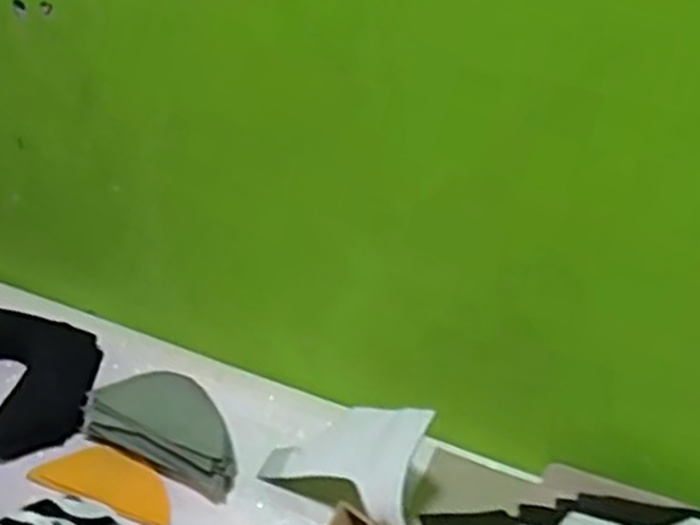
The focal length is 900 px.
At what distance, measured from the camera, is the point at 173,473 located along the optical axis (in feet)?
2.140

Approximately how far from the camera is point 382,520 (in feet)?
1.757

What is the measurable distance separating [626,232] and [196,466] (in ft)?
1.057

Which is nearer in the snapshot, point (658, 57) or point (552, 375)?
point (658, 57)

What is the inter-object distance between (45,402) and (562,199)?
41.1 centimetres

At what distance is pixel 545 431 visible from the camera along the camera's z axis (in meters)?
0.655

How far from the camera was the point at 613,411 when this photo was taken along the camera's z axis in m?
0.617

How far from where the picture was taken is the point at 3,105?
0.659 meters

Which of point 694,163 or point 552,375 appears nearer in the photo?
point 694,163

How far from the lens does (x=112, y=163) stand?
658mm

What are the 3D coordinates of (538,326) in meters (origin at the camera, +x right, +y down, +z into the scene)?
(0.119, 0.041, 0.609)

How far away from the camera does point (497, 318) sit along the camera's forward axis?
0.622m

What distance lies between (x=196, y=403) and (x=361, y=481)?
16.0 centimetres

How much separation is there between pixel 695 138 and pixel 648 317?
0.113m

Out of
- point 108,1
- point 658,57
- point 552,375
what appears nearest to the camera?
point 658,57

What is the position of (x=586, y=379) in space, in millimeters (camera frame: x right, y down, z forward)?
(149, 76, 615)

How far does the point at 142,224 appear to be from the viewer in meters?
0.686

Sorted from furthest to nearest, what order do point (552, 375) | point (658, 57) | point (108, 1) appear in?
1. point (552, 375)
2. point (108, 1)
3. point (658, 57)

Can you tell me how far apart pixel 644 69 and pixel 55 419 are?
18.97 inches

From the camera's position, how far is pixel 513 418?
66.4cm

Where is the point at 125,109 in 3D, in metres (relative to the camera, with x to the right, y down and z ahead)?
(-0.158, -0.108, 0.615)

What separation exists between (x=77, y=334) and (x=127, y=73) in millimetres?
235
